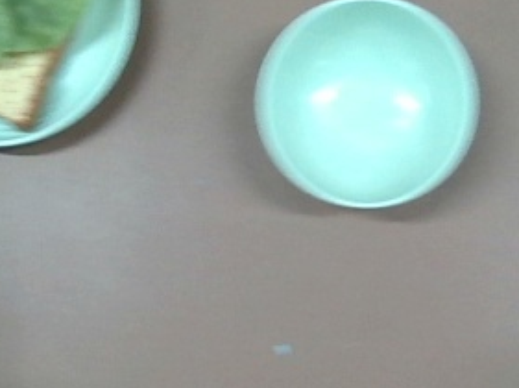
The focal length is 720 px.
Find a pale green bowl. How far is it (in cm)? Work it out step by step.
Location: (368, 102)
Edges: (255, 101), (479, 101)
Apparent span = 479 − 255 = 224 px
True span ≈ 14.2 cm
Distance = focal length × true span / apparent span = 720 × 14.2 / 224 = 45.6 cm
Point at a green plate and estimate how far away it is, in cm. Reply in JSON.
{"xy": [100, 60], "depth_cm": 50.1}
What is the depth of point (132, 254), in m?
0.51
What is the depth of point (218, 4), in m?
0.51
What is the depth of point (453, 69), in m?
0.46
